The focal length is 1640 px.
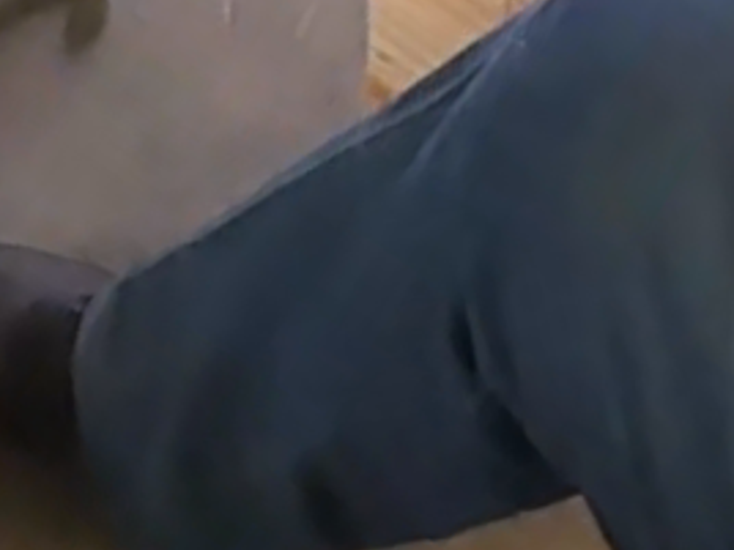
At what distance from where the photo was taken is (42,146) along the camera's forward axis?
1.021 metres

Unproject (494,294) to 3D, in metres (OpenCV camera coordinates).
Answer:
(0.039, 0.006, 0.508)

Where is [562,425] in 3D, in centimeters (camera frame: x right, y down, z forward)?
(5.9, 4.6, 50.1)

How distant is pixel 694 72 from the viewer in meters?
0.432

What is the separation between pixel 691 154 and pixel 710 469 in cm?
8.2

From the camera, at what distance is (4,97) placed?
3.446ft

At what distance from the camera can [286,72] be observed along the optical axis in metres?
1.055

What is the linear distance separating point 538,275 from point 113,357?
0.301 m

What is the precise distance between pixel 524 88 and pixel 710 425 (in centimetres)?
11.7

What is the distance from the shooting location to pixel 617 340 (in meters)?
0.459

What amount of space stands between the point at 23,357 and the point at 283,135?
0.233 m

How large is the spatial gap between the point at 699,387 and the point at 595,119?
0.079 metres

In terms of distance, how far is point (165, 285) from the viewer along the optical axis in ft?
2.336

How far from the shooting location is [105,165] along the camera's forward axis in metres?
1.009

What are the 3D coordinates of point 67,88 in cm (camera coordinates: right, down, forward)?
(-19.4, -12.1, 105.0)

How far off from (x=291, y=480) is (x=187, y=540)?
0.385 ft

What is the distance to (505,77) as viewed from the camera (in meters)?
0.503

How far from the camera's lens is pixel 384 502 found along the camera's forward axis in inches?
26.29
